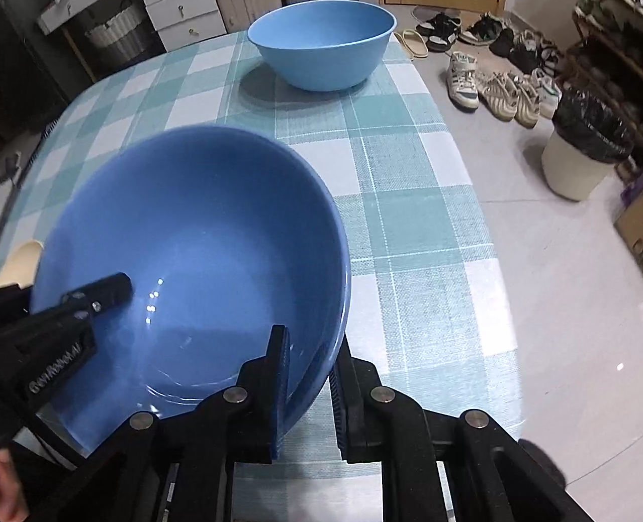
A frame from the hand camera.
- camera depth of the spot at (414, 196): 27.7 cm
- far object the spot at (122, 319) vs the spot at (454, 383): the spot at (454, 383)
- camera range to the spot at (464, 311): 22.5 cm
